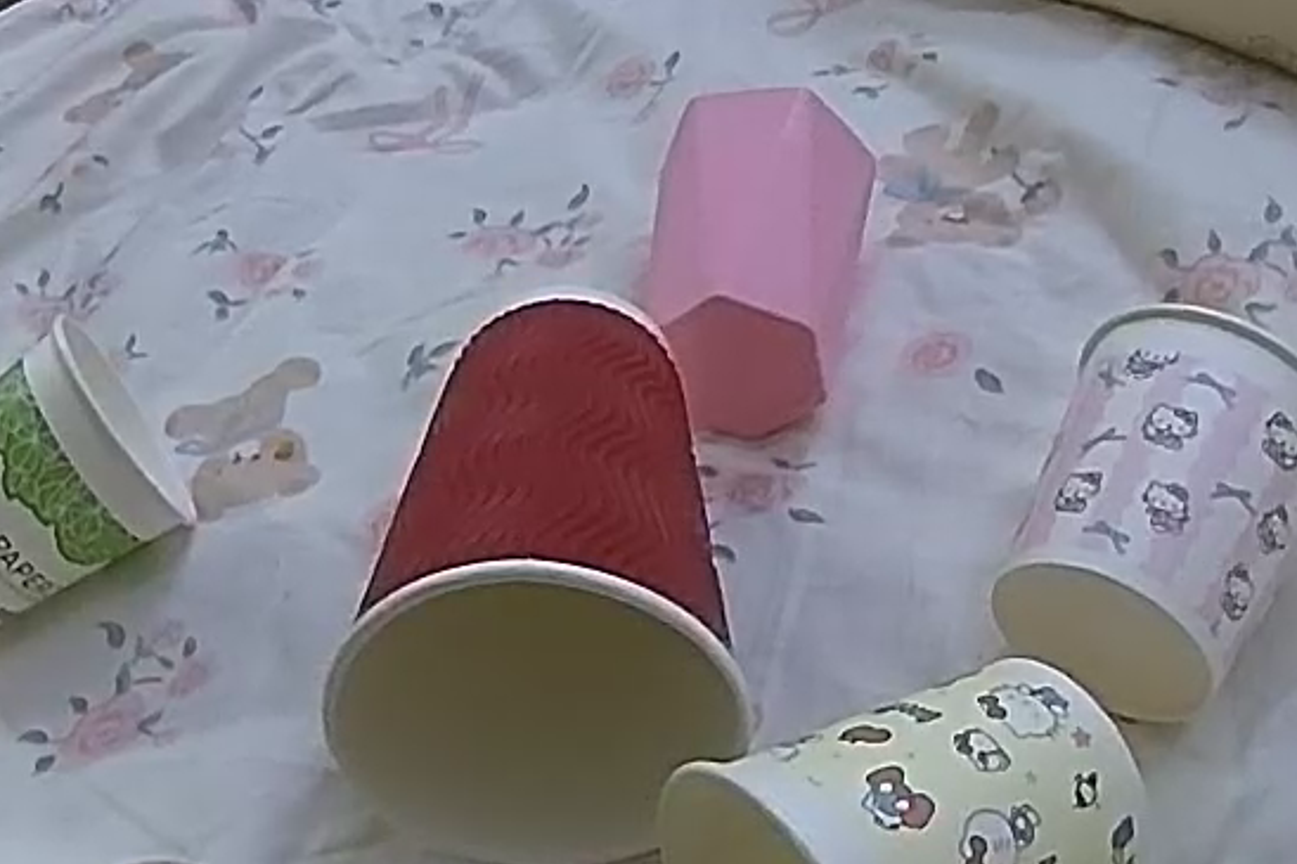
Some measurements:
Scanning upward from the bottom edge of the image, which of the pink faceted cup at (x=758, y=261) or the red ribbed cup at (x=545, y=592) do you hit first? The red ribbed cup
After mirroring the image left-to-right, would the pink-patterned cup at (x=1184, y=498) sit to the left or right of the green-leaf cup at (x=24, y=510)? Left
If you widened the canvas to add room next to the pink-patterned cup at (x=1184, y=498) on the side away from the pink faceted cup at (x=758, y=261), which edge would you extend, left or right? Right
To grab the red ribbed cup at (x=545, y=592) from the side while staying clear of the green-leaf cup at (x=24, y=510), approach from its right or left side, camera's view? Right
With a gradient filter shading the lower part of the frame, which of the red ribbed cup at (x=545, y=592) or the pink faceted cup at (x=758, y=261) receives heavier shading? The red ribbed cup
